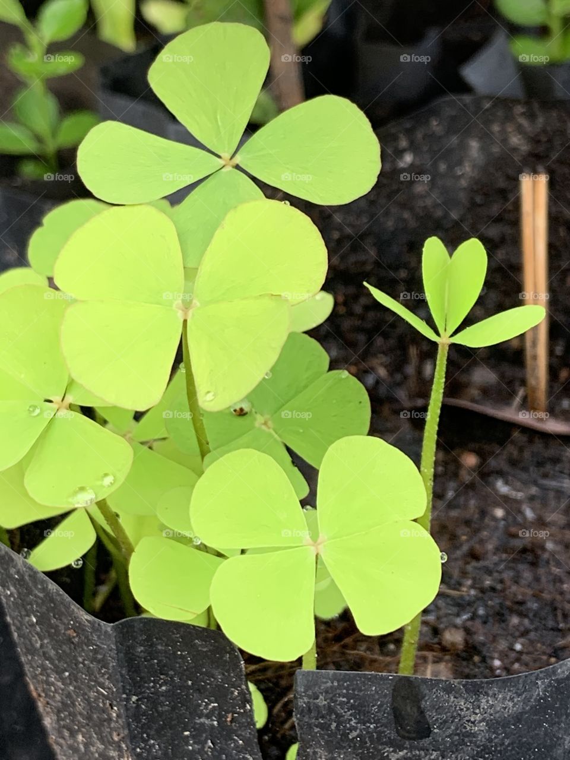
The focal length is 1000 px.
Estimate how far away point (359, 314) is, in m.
0.269
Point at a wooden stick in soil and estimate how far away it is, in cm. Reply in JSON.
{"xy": [534, 284], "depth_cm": 22.3}
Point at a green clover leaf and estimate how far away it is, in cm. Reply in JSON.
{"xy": [219, 123], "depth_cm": 16.5}
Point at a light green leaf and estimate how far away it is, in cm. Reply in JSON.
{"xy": [316, 151], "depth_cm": 16.1}
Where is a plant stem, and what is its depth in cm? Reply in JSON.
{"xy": [427, 481], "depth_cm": 16.4}
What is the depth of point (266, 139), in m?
0.166
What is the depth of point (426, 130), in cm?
26.9
